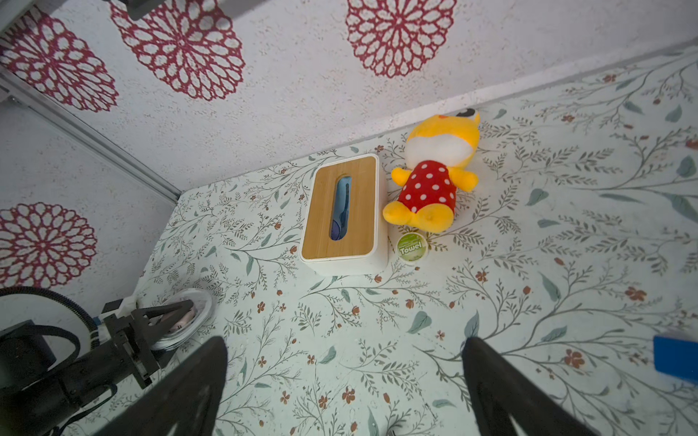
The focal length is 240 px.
Q1. Between the spot at pixel [337, 24] and the wooden lid seen at [340, 211], what's the distance in inches? Reply in plain English.
A1. That's roughly 11.6 inches.

Q2. Find the depth of the wooden lid seen at [340, 211]. Answer in inches. Reply in plain English.
A2. That's 15.7 inches.

Q3. Tell me the distance from the camera to the spot at pixel [260, 15]. Answer in inches. Reply in plain English.
A3. 16.0 inches, roughly.

Q4. Pick the nearer of the spot at pixel [446, 72] and the spot at pixel [369, 311]. Reply in plain English.
A4. That would be the spot at pixel [369, 311].

Q5. Give the range difference of the spot at pixel [331, 124] relative to the spot at pixel [440, 349]. Answer in inches. Reply in plain English.
A5. It's 10.6 inches deeper.

